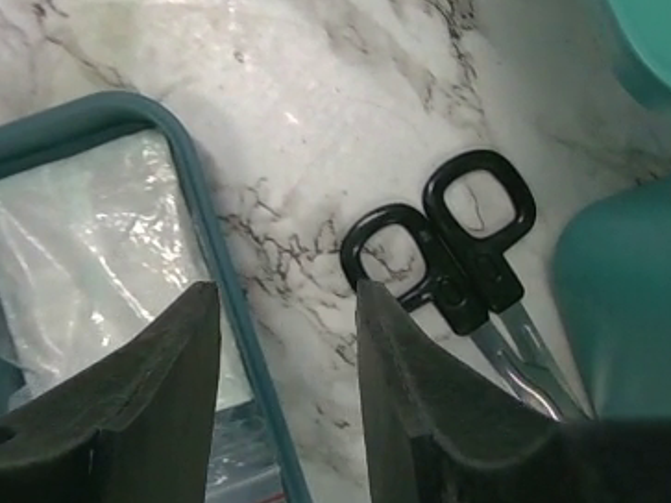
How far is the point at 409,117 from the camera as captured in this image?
0.744 feet

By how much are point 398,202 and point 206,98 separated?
6.9 centimetres

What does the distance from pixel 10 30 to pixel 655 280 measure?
199 millimetres

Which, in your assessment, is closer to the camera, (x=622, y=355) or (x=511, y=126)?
(x=622, y=355)

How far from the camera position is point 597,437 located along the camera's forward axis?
0.113ft

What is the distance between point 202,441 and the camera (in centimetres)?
11.5

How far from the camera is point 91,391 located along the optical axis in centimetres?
9.1

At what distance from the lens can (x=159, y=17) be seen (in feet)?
0.734

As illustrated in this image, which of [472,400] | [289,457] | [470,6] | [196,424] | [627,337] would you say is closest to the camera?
[472,400]

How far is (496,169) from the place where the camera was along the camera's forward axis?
22.5cm

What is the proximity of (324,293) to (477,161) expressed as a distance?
6.3 centimetres

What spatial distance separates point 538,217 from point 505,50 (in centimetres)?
5.3

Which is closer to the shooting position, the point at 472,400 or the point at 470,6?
the point at 472,400

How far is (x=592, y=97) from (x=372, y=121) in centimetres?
7.0

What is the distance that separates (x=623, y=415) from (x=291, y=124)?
4.99 inches

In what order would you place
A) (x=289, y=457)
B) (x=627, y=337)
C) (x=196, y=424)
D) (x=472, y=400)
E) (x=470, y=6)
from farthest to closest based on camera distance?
1. (x=470, y=6)
2. (x=289, y=457)
3. (x=627, y=337)
4. (x=196, y=424)
5. (x=472, y=400)

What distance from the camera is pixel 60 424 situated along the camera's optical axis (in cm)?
8.0

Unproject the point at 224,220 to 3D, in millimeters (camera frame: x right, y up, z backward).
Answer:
(-35, 10, -228)

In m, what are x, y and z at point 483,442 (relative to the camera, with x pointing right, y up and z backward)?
(0.014, -0.019, -0.072)

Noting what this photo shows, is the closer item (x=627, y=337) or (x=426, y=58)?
(x=627, y=337)

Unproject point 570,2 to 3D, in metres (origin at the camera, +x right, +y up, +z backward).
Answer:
(0.074, 0.078, -0.225)

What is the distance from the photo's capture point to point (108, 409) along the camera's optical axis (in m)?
0.085

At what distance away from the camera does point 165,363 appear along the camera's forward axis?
0.327ft
